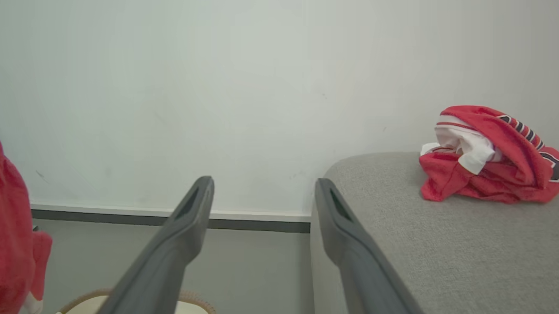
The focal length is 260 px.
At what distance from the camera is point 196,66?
63.0 centimetres

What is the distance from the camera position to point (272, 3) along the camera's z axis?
0.567 m

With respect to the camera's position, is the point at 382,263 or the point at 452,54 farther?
the point at 452,54

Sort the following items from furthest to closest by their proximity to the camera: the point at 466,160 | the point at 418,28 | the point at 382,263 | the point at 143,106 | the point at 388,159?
the point at 143,106 → the point at 418,28 → the point at 388,159 → the point at 466,160 → the point at 382,263

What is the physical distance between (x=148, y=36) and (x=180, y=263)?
68.5cm

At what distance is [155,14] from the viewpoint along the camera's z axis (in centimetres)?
58.6

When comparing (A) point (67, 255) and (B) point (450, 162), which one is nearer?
(B) point (450, 162)

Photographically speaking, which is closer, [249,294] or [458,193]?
[458,193]

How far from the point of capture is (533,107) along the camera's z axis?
62.1 centimetres

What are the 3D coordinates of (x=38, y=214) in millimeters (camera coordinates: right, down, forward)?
(-878, 209, 854)

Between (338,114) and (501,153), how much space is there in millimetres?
384

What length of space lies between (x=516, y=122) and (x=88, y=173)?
102.8cm

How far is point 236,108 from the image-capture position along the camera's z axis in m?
0.668

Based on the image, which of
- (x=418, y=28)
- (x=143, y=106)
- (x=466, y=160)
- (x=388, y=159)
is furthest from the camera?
(x=143, y=106)

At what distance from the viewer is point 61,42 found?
2.039 feet

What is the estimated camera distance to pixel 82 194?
0.820 metres

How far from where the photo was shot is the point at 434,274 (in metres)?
0.260

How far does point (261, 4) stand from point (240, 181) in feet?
1.498

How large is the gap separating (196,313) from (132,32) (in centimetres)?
63.9

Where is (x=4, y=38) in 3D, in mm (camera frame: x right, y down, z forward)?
(-731, -319, 622)

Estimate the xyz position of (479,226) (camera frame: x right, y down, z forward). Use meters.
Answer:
(0.236, 0.082, 0.304)

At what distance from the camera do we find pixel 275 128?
68.6 cm

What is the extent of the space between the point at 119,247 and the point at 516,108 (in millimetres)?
1148
